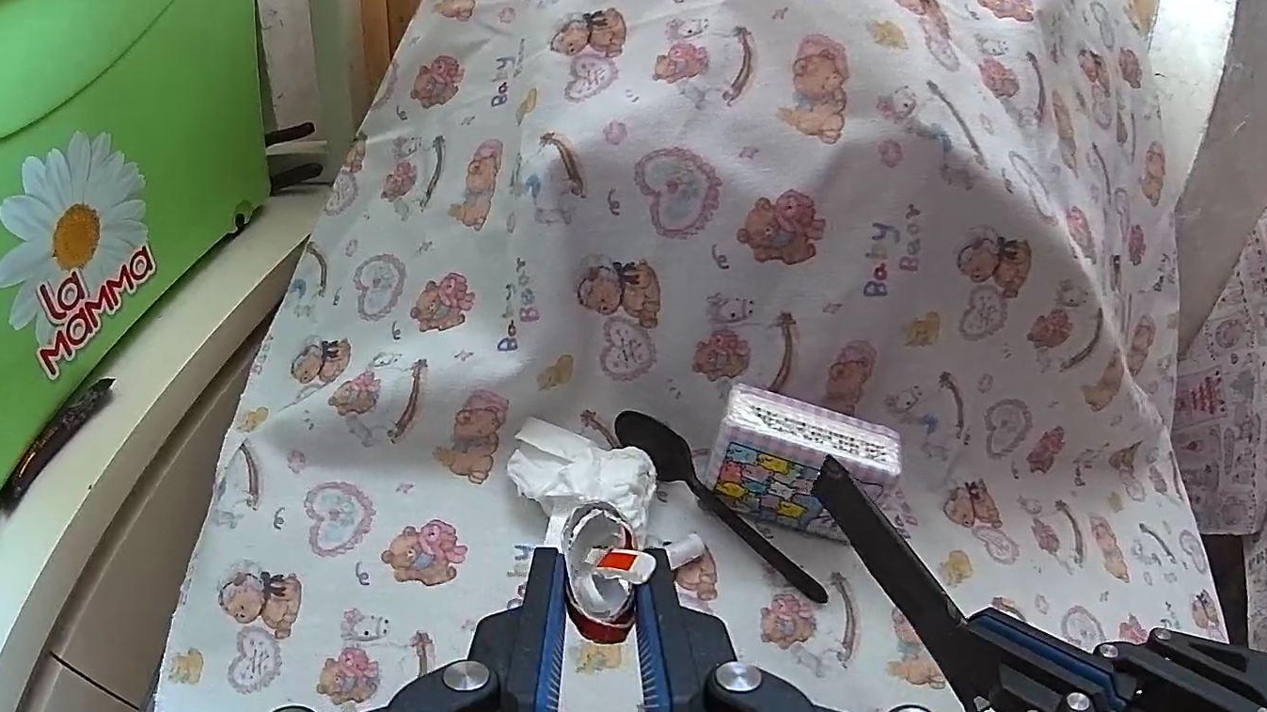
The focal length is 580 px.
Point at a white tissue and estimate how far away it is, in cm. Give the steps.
Location: (557, 469)
Opposite edges: (507, 470), (647, 513)
Apparent size = √((647 - 507)² + (513 - 470)²) = 146 px
Real size ≈ 6.1 cm
Distance from the camera = focal length · real size / apparent size = 580 · 6.1 / 146 = 24.2 cm
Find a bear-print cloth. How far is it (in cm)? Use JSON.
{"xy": [786, 91], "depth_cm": 19.6}
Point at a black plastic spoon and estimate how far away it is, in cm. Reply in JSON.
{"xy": [641, 431], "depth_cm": 24.2}
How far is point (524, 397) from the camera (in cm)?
24.8
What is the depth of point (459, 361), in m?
0.239
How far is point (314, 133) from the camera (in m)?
0.388
